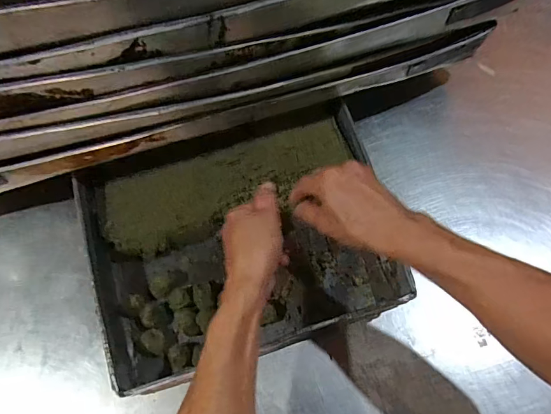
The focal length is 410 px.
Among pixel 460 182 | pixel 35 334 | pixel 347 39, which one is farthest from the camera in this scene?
pixel 460 182

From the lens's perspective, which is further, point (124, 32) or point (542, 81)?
point (542, 81)

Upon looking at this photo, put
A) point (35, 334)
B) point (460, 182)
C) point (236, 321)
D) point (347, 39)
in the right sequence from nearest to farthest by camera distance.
point (236, 321) → point (347, 39) → point (35, 334) → point (460, 182)

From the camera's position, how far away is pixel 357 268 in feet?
1.757

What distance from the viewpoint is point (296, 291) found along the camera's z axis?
0.530 meters

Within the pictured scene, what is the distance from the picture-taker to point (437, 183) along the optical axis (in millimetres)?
600

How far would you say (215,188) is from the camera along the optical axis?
562 mm

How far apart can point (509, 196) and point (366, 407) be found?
0.344m

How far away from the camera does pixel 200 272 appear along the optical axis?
1.782ft

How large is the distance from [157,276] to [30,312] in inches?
6.76

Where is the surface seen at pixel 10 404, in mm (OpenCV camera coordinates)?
(-315, 234, 493)

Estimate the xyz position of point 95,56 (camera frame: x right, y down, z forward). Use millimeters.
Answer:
(-167, -139, 380)

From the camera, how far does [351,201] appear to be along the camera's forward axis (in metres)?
0.364

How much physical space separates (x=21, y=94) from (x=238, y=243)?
0.822ft

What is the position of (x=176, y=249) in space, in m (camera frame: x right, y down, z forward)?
(-0.132, 0.057, 0.546)

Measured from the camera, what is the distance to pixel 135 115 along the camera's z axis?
0.464m

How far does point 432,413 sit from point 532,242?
25.7 centimetres

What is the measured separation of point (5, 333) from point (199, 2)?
465 mm

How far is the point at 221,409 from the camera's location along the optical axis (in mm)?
326

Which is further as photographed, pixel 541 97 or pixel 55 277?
pixel 541 97

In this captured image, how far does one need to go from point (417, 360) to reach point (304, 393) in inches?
5.54

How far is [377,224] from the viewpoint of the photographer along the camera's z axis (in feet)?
1.176

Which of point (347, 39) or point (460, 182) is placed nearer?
point (347, 39)
